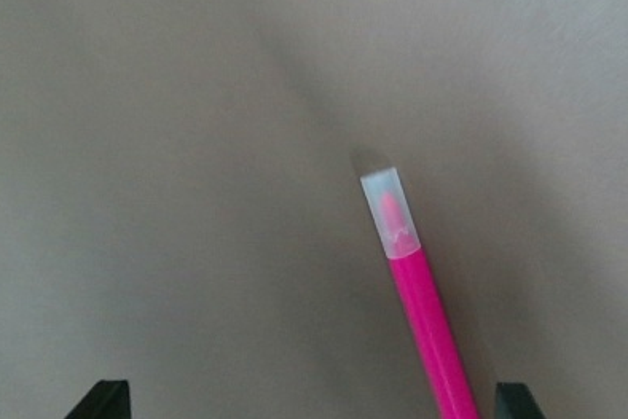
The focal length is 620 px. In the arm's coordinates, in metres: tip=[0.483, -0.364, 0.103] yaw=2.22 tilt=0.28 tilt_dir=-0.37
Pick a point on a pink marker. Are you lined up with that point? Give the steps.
Pink marker: at (407, 260)
Where the gripper would land: (388, 252)
Error right in the picture ≈ 0.007 m
Error up in the picture ≈ -0.002 m
Picture right, in the arm's axes = (cos(yaw), sin(yaw)) = (cos(2.22), sin(2.22)) = (-0.605, 0.797)
Picture up, in the arm's axes = (-sin(yaw), cos(yaw)) = (-0.797, -0.605)
Move = error right · picture right + error up · picture up = 0.007 · (-0.605, 0.797) + (-0.002) · (-0.797, -0.605) = (-0.003, 0.007) m
Target = tip + move = (0.483, -0.364) + (-0.003, 0.007) = (0.480, -0.357) m
Distance to move = √((-0.003)² + 0.007²) = 0.008 m
Lined up (within 0.02 m)? 0.008 < 0.02, so yes
